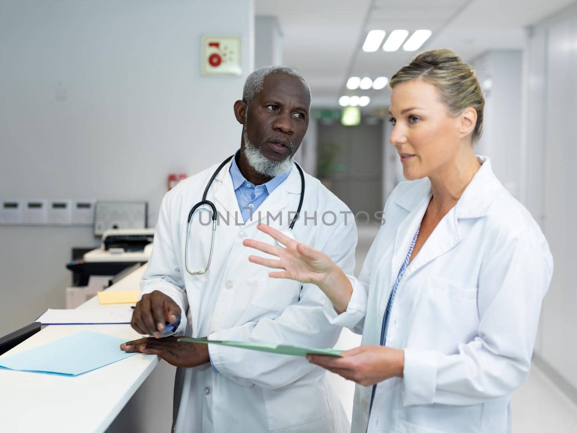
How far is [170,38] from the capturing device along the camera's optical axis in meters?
3.29

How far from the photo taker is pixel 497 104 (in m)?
5.52

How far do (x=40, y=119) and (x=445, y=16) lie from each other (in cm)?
305

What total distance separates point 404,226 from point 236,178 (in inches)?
23.1

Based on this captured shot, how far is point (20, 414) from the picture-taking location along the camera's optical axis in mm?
1007

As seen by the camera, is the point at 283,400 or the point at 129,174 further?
the point at 129,174

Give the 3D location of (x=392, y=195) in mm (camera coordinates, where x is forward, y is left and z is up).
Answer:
(1458, -282, 57)

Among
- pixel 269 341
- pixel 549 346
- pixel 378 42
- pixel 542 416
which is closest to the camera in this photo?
pixel 269 341

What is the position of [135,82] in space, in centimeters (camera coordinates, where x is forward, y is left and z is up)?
(332, 95, 83)

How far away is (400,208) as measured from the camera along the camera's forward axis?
1391 millimetres

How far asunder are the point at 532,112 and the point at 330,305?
3.42 meters

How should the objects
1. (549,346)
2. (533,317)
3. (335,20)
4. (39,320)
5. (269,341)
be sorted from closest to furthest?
(533,317) → (269,341) → (39,320) → (549,346) → (335,20)

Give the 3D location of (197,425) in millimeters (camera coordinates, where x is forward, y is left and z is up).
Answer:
(1500, 253, -583)

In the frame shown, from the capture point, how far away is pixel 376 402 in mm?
1182

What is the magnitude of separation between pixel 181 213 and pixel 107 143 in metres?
2.01

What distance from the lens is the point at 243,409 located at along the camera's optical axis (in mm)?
1472

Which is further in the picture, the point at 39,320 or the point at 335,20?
the point at 335,20

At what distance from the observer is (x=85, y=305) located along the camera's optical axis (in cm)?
194

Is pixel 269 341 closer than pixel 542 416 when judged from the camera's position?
Yes

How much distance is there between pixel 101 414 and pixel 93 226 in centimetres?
253

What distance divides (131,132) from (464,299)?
107 inches

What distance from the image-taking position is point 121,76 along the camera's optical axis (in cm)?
332

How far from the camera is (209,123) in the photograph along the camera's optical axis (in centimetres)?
333
